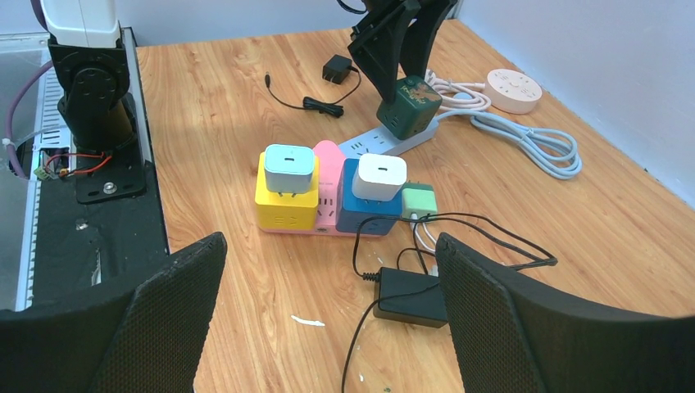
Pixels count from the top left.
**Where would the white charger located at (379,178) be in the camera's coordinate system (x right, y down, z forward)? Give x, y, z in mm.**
31, -14, 305

